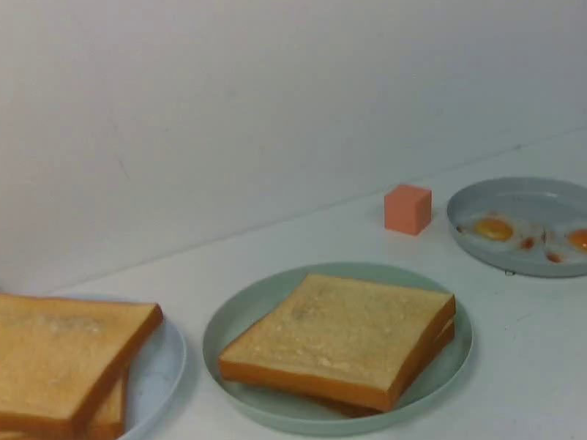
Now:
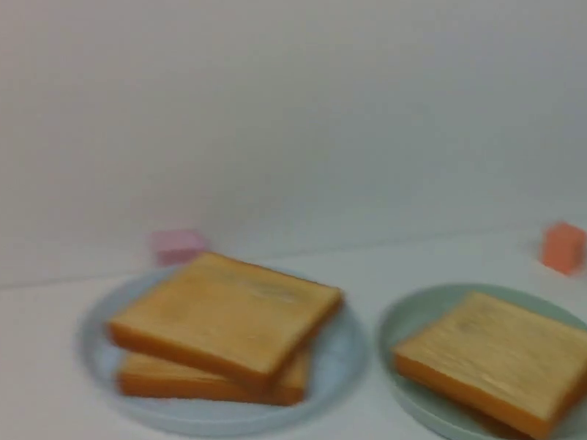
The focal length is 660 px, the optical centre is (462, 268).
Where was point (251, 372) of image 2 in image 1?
[51, 421]
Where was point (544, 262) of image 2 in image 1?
[388, 226]
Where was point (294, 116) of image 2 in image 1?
[61, 122]
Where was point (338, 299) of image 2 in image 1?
[156, 314]
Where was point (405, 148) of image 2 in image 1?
[206, 135]
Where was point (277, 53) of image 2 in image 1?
[19, 55]
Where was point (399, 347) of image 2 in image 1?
[224, 352]
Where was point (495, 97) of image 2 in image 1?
[295, 64]
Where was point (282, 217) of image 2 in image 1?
[78, 237]
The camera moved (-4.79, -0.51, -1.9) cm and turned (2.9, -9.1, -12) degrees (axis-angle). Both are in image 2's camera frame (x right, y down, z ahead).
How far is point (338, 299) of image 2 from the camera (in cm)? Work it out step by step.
Match in image 1: (156, 314)
Lens distortion: small
Corrected for the turn = (156, 314) rotated by (-2.9, 9.1, 12) degrees = (268, 293)
Parallax in x = 268 − 338 = -70 px
Pixels from centre = 268 − 462 = -194 px
Depth = (focal length × move right − pixels from centre × move ahead) ÷ parallax = (660 × (-4.79) − (-194) × (-1.9)) ÷ (-70) = (-3161.4 − 368.6) ÷ (-70) = -3530 ÷ (-70) = 50.4 cm
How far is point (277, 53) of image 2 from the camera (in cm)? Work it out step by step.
Match in image 1: (19, 55)
Lens distortion: small
Corrected for the turn = (19, 55) rotated by (-2.9, 9.1, 12) degrees = (206, 38)
Parallax in x = 206 − 277 = -71 px
Pixels from centre = 206 − 462 = -256 px
Depth = (focal length × move right − pixels from centre × move ahead) ÷ parallax = (660 × (-4.79) − (-256) × (-1.9)) ÷ (-71) = (-3161.4 − 486.4) ÷ (-71) = -3647.8 ÷ (-71) = 51.4 cm
